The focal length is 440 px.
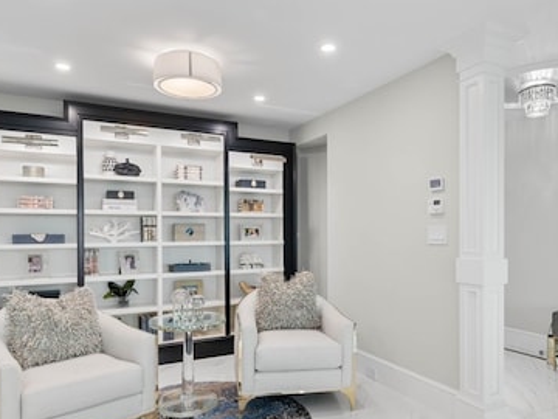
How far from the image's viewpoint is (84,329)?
9.51 ft

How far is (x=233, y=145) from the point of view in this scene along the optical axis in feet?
15.6

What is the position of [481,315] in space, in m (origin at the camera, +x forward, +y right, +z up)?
(2.73, 1.33, -0.70)

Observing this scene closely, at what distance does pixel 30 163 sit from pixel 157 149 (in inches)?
45.2

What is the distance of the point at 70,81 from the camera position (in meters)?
3.83

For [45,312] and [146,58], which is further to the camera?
[146,58]

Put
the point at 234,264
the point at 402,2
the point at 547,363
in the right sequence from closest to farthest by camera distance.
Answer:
the point at 402,2 < the point at 547,363 < the point at 234,264

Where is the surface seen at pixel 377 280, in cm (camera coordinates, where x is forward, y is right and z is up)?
(383, 89, -64)

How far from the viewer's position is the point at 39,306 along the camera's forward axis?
280 cm

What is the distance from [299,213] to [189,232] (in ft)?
5.27

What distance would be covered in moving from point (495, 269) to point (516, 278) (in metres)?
2.26

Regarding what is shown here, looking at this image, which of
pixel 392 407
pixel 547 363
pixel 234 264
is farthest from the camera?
pixel 234 264

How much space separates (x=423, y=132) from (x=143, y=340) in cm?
248

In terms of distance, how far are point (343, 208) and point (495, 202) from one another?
5.72 feet

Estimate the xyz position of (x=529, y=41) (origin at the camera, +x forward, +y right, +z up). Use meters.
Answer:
(2.89, 1.66, 1.10)

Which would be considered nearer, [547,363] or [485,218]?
[485,218]

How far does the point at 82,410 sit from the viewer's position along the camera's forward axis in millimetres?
2409

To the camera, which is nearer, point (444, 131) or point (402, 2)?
point (402, 2)

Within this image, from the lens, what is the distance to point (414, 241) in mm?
3386

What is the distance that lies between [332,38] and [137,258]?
9.62ft

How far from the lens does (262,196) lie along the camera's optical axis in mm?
5260

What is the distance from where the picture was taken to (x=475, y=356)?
9.04ft

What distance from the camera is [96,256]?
14.2ft
